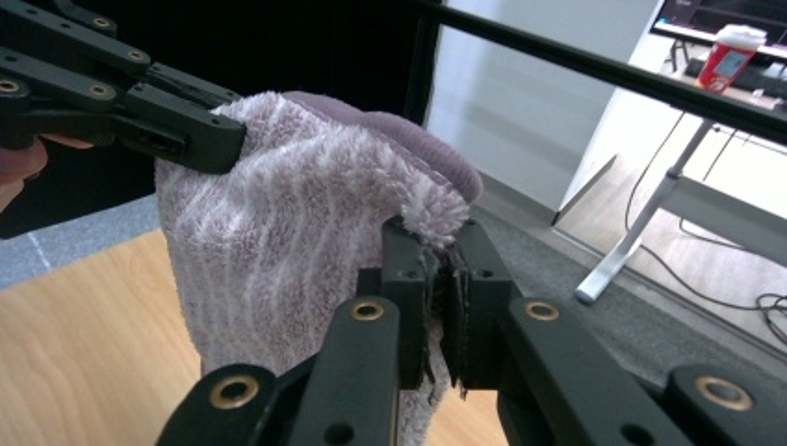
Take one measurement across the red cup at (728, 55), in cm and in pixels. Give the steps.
Physical size ≈ 8.0 cm
Edge pixels: (713, 44), (742, 67)
Size in the image = sqrt((742 - 713)^2 + (67 - 44)^2) = 37 px
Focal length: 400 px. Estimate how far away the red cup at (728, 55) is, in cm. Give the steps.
Depth = focal length * physical size / size in the image = 400 * 8.0 / 37 = 86.5 cm
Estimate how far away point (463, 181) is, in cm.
11.8
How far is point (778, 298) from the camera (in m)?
1.521
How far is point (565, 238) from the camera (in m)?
1.637
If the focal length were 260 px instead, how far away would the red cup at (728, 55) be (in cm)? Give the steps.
Depth = focal length * physical size / size in the image = 260 * 8.0 / 37 = 56.2 cm
